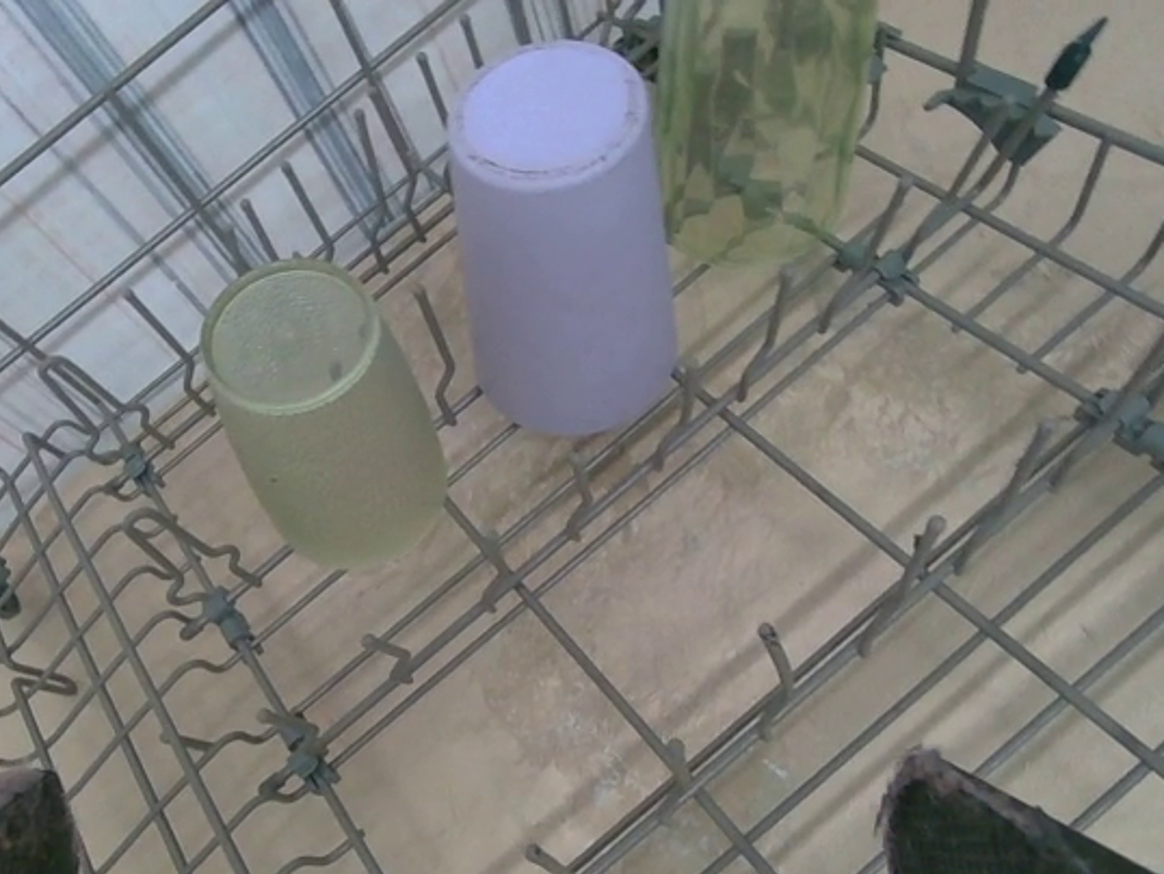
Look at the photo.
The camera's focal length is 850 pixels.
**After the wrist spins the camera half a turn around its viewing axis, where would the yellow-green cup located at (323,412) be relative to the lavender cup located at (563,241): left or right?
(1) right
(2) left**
1

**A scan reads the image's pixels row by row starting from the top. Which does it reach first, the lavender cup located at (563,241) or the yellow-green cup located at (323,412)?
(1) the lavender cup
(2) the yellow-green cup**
1

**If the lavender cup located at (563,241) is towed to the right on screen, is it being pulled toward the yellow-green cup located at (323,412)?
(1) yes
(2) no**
2

